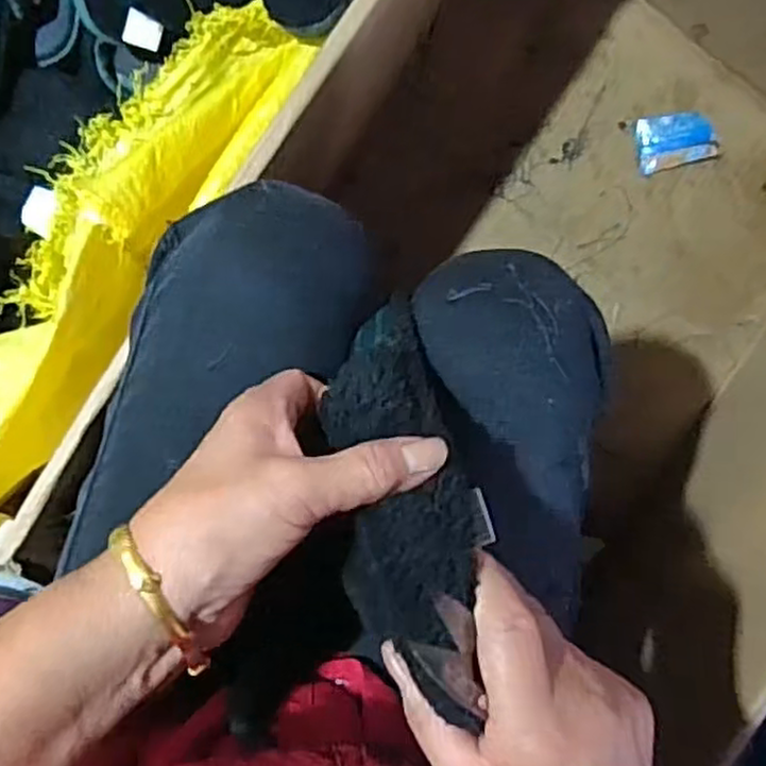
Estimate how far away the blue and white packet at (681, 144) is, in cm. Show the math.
Opposite edges: (634, 149), (717, 135)
Physical size ≈ 8.4 cm
Apparent size = √((717 - 634)² + (149 - 135)²) = 84 px
Focal length ≈ 750 px
Distance = focal length · physical size / apparent size = 750 · 8.4 / 84 = 75.0 cm
